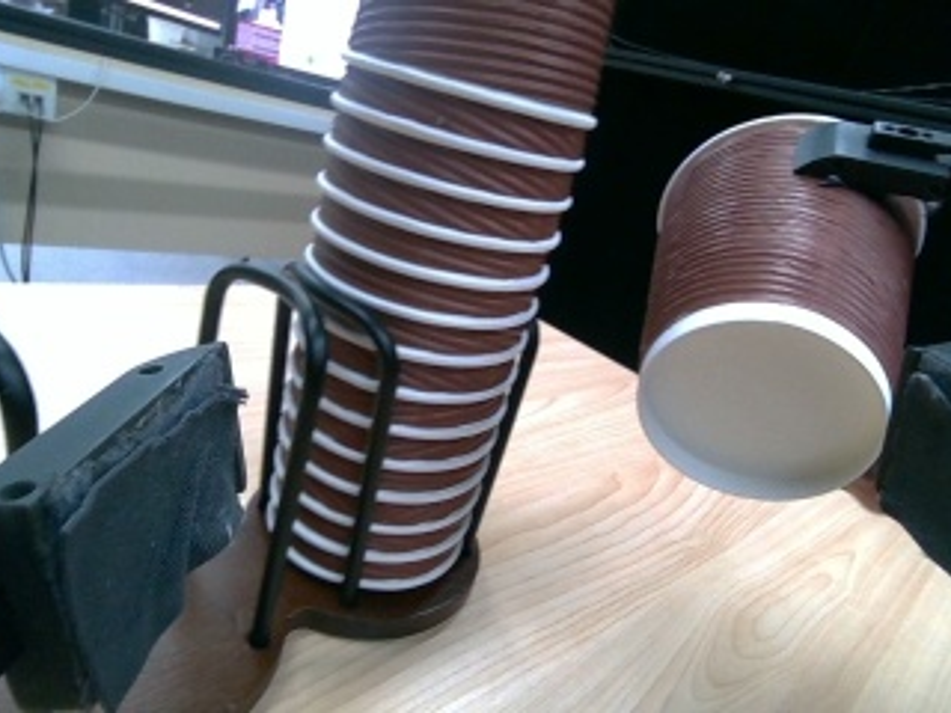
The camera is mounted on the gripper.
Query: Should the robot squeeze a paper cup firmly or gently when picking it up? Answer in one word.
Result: Gently
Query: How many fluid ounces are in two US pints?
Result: Two US pints are 32 US fluid ounces.
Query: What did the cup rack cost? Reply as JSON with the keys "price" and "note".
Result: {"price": null, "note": "The photo doesn't show what the rack cost."}
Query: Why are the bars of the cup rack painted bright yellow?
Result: The bars of the rack are black, not yellow.
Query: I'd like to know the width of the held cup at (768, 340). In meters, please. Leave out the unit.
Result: 0.066
